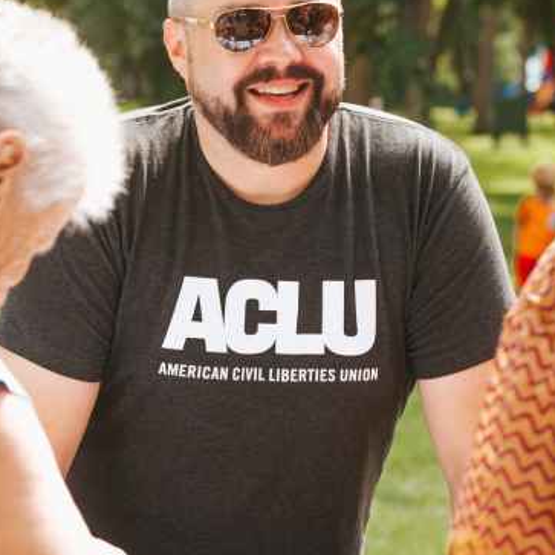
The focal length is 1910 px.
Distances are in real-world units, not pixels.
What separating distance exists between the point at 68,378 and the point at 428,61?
1800 cm

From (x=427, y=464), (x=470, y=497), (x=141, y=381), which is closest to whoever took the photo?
(x=470, y=497)

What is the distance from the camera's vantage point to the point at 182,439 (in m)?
3.14

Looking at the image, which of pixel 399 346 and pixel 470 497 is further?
pixel 399 346

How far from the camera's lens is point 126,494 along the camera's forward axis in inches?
125

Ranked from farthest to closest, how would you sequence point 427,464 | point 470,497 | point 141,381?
point 427,464 > point 141,381 > point 470,497

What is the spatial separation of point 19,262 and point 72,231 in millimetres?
1092

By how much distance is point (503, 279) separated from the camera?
3320 millimetres

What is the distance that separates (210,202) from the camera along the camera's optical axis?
3.26 meters

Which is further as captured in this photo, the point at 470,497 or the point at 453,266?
the point at 453,266

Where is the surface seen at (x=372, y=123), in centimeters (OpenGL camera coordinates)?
(17, 27, -338)

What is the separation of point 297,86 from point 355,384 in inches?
20.7

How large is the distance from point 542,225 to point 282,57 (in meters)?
13.0

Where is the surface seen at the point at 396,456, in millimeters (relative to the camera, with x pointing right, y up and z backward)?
(729, -1093, -11656)

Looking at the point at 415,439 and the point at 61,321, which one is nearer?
the point at 61,321

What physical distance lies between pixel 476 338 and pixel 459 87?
7164cm

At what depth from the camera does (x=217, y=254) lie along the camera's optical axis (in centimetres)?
321

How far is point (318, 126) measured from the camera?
324 cm

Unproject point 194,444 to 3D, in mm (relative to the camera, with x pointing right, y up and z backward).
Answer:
(-135, -273, -3140)

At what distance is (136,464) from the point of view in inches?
125

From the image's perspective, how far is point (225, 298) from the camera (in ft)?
10.4

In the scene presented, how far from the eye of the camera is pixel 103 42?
2059cm

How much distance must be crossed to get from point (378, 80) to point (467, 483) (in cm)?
1845
